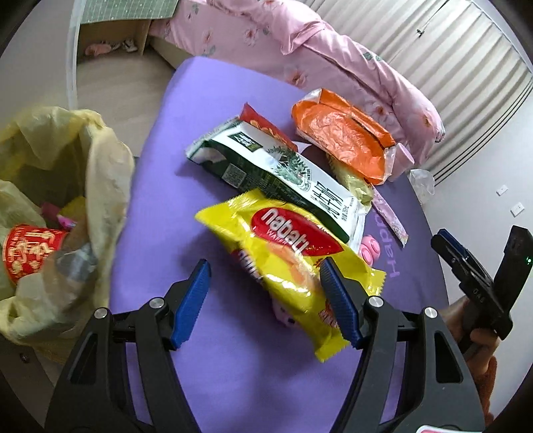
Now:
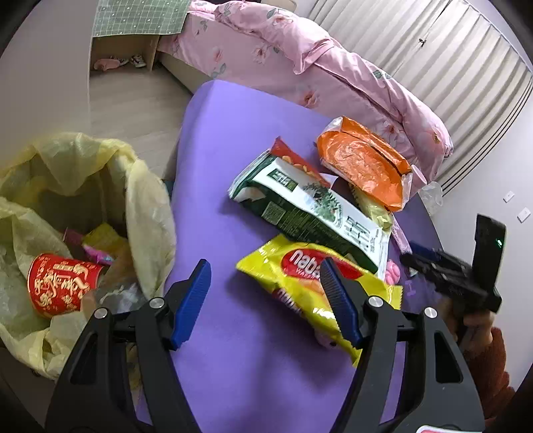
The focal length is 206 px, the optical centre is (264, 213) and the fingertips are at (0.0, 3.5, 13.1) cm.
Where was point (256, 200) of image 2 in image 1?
[216, 162]
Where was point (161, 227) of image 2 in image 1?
[114, 184]
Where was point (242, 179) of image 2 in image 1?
[202, 140]
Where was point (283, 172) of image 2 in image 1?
[248, 135]
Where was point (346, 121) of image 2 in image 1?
[326, 93]
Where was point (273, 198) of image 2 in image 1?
[233, 158]
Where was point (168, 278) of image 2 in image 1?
[121, 237]
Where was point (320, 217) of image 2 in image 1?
[281, 178]
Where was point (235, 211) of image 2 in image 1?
[194, 173]
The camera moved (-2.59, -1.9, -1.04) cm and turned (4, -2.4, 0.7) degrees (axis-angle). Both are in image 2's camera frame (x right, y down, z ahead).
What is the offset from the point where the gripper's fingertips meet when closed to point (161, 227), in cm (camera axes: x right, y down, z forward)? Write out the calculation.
Same point in image 1: (114, 184)
Lens distortion: too large to triangulate
Depth by eye ≈ 12.7 cm
Right of the camera ≈ -7.0 cm
Down from the camera ≈ 0.9 cm
From the fingertips = (right, down, depth) - fingertips = (-7.0, 0.9, 12.7) - (0.0, 3.5, 13.1) = (-7.0, -2.6, -0.4) cm
Between the fingers? no
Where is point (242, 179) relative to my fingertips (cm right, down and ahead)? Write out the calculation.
Same point in image 1: (202, 140)
Lens distortion: too large to triangulate
Depth by eye ≈ 16.8 cm
Right of the camera = (x - centre x) · depth / focal length = (242 - 264) · 16.8 / 206 = -1.8 cm
Down from the camera = (y - centre y) · depth / focal length = (179 - 213) · 16.8 / 206 = -2.8 cm
From the fingertips = (right, down, depth) - fingertips = (-1.8, -2.8, 16.8) - (0.0, 3.5, 13.1) = (-1.8, -6.3, 3.7) cm
Between the fingers? no
